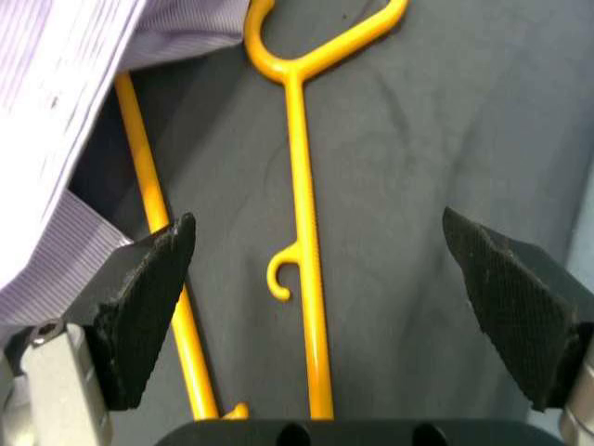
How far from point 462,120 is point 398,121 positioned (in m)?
0.039

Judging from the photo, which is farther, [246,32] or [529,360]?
[246,32]

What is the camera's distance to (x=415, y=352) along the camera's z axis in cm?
15.5

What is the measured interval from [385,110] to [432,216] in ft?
0.182

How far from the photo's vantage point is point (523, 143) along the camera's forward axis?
17.8 centimetres

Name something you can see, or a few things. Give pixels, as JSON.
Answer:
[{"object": "yellow hanger", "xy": [302, 167]}]

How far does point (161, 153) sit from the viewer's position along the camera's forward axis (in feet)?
0.598

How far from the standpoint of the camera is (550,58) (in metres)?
0.191

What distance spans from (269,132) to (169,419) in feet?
0.422

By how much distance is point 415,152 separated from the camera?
178 mm

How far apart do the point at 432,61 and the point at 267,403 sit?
0.594ft

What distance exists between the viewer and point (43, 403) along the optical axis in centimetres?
6.1

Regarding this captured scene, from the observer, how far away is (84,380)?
0.064 meters

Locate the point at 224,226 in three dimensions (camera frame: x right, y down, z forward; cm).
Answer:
(-4.0, 0.0, 17.1)

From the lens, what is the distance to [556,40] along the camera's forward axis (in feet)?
0.638

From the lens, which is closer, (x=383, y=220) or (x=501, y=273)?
(x=501, y=273)

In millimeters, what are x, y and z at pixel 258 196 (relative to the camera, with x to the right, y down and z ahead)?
(-21, -13, 174)
